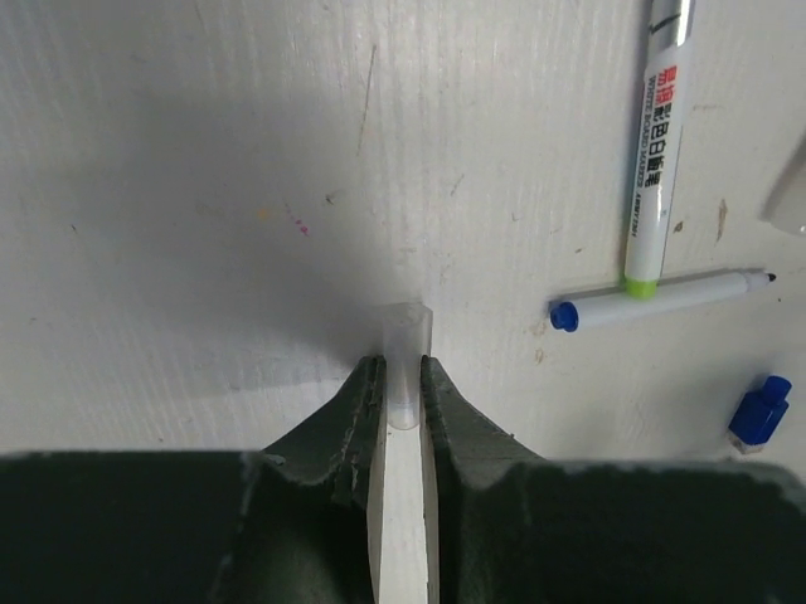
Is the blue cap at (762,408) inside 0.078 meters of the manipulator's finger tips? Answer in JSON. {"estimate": false}
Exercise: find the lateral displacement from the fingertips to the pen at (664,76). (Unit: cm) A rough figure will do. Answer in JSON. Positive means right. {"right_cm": 6}
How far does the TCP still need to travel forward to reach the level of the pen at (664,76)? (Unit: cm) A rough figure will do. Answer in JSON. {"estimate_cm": 4}
